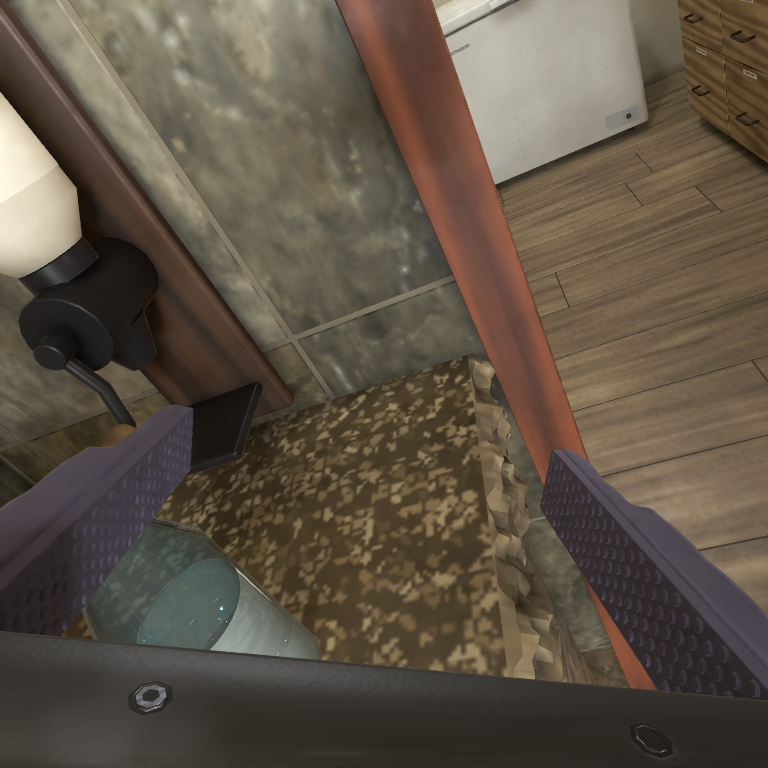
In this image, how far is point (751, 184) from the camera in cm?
212.5

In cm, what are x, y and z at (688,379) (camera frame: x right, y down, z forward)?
(85.4, -1.3, 159.2)

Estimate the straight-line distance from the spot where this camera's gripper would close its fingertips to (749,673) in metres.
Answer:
0.129

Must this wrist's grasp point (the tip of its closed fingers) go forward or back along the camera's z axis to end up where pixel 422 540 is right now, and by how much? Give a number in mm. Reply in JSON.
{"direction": "forward", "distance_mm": 239}

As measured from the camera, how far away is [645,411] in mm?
1576

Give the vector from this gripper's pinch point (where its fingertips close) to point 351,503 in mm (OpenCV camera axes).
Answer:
(-25, 80, 302)

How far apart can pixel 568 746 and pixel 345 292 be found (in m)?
0.509

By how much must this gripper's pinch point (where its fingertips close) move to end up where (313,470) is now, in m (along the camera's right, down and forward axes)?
(-0.066, 0.059, 0.359)

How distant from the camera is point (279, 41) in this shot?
1.377ft

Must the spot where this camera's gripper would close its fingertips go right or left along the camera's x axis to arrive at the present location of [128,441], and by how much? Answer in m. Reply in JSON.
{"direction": "left", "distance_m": 0.068}

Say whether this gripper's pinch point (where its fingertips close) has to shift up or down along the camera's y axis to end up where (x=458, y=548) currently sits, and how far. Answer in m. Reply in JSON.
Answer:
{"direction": "down", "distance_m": 0.096}

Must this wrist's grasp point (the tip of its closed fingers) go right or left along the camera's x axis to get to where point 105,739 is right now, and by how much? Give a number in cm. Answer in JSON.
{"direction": "left", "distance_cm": 2.4}

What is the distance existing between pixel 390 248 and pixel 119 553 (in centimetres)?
42.0

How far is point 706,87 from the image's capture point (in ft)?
7.706

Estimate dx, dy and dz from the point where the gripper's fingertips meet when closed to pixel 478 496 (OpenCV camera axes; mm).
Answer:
(80, 62, 247)

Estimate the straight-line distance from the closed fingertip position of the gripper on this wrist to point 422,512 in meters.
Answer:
0.273

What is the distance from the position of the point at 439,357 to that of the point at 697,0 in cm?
241.1

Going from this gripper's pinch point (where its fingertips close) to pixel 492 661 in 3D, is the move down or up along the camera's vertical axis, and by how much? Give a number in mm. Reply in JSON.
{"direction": "down", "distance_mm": 146}

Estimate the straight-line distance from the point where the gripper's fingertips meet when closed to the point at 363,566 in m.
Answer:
0.272

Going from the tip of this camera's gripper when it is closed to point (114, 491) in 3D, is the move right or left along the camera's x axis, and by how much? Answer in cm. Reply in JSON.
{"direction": "left", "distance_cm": 6.0}
